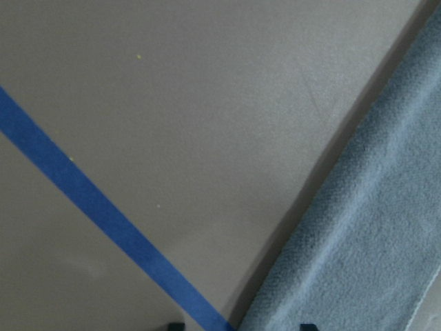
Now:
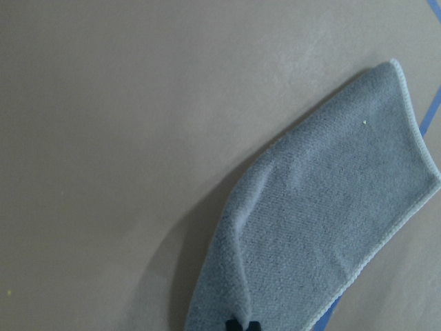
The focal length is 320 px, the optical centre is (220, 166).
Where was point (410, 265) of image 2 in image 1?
out of view
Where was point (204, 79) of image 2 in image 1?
out of view
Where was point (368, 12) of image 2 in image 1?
out of view
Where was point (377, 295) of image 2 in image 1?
out of view
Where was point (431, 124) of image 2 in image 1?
out of view
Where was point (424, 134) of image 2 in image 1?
out of view
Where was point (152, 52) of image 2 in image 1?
out of view
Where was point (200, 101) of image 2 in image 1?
out of view
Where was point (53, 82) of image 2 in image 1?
out of view
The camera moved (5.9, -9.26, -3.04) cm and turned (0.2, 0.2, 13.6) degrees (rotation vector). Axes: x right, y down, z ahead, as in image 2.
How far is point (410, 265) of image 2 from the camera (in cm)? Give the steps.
Match in image 1: out of view, so can't triangulate
Depth ~ 28.3 cm
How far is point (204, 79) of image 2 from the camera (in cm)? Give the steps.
Match in image 1: out of view, so can't triangulate
Depth ~ 19.6 cm
